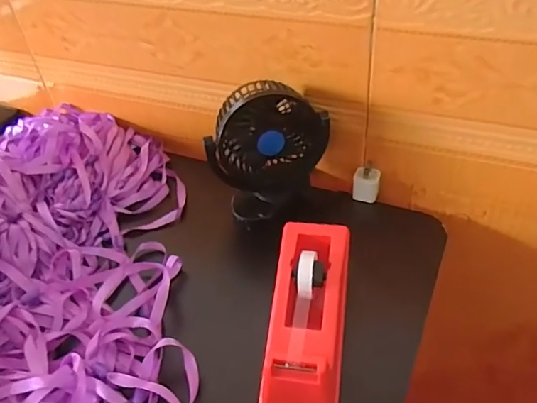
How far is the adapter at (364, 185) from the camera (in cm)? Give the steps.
Edges: (368, 161), (364, 202)
True size ≈ 4.7 cm
Apparent size = √((368 - 364)² + (202 - 161)²) = 41 px
Focal length ≈ 500 px
Depth = focal length · true size / apparent size = 500 · 4.7 / 41 = 57.3 cm
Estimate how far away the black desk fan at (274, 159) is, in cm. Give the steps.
Edges: (302, 95), (234, 217)
True size ≈ 14.7 cm
Apparent size = √((302 - 234)² + (217 - 95)²) = 140 px
Depth = focal length · true size / apparent size = 500 · 14.7 / 140 = 52.5 cm
